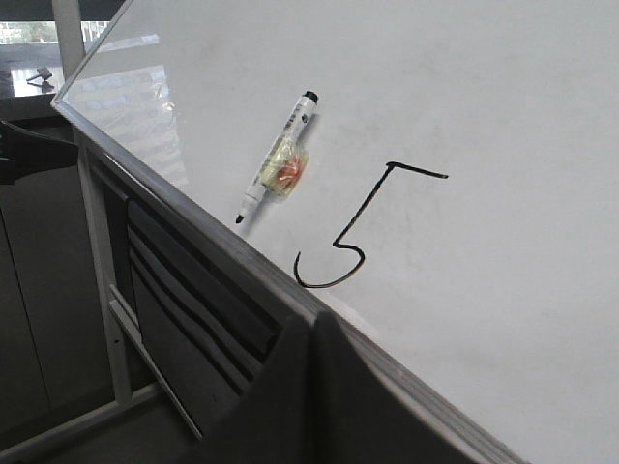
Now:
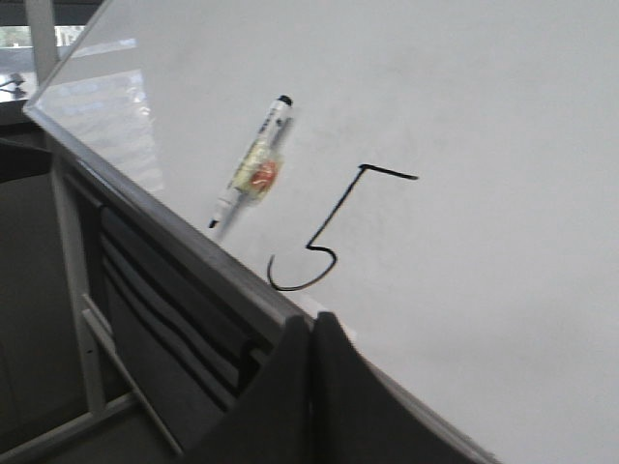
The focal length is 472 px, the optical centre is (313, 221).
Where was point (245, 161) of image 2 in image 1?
[271, 157]
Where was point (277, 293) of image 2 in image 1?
[304, 290]
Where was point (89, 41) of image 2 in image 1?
[114, 36]
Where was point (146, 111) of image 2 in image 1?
[170, 106]
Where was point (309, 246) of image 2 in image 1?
[336, 243]
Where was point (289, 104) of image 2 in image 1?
[315, 100]
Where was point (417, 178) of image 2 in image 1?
[447, 177]
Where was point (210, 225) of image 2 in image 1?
[236, 220]
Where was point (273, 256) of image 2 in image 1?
[299, 253]
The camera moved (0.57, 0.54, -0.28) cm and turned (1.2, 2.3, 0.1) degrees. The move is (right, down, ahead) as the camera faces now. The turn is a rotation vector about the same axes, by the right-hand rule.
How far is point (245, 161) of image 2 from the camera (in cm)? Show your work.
Match in image 1: (271, 157)
Lens distortion: small
Without the rotation = (271, 157) rotated by (-1.2, -2.3, -0.1) degrees = (252, 167)
Parallax in x = 252 - 245 = 7 px, too small to triangulate
Depth by eye ≈ 40.2 cm
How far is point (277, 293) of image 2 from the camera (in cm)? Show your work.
Match in image 1: (304, 290)
Lens distortion: small
Without the rotation = (304, 290) rotated by (-1.2, -2.3, -0.1) degrees = (285, 300)
Parallax in x = 285 - 277 = 8 px, too small to triangulate
Depth by eye ≈ 35.7 cm
